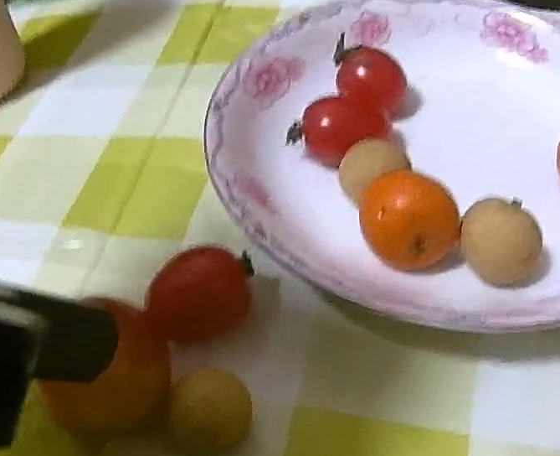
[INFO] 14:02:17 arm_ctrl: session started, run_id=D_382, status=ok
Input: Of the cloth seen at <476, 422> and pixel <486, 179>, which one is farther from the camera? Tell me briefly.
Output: Pixel <486, 179>, by depth.
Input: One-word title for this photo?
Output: Fruit
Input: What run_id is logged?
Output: The run_id is D_382
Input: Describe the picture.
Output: Small red, orange and tan fruits sit on a floral-rimmed plate and on a green and white checked tablecloth, with a dark gripper part at the left edge.
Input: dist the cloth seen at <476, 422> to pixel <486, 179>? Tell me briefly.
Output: Roughly 0.097 meters.
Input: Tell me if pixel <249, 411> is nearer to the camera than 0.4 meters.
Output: Yes
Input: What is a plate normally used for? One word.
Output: Serving
